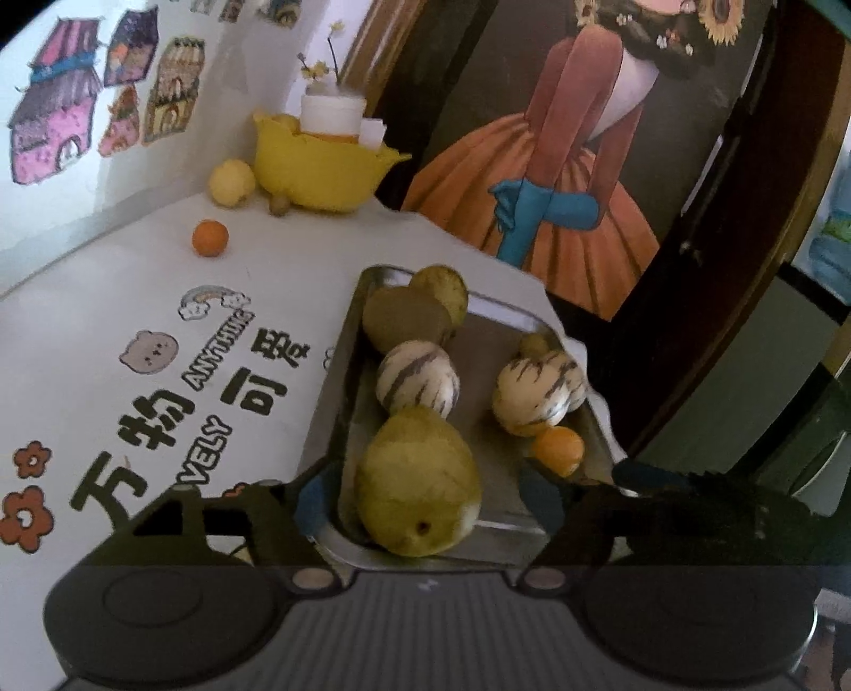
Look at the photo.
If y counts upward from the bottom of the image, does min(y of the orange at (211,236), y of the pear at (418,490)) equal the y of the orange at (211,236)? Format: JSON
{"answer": "no"}
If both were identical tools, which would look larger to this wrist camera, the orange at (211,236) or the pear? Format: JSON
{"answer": "the pear"}
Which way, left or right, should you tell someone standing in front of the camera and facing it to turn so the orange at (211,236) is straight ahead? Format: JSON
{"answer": "right"}
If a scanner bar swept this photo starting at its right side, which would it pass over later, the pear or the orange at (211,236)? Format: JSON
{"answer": "the orange"}
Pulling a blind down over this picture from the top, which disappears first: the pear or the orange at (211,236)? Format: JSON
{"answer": "the orange"}
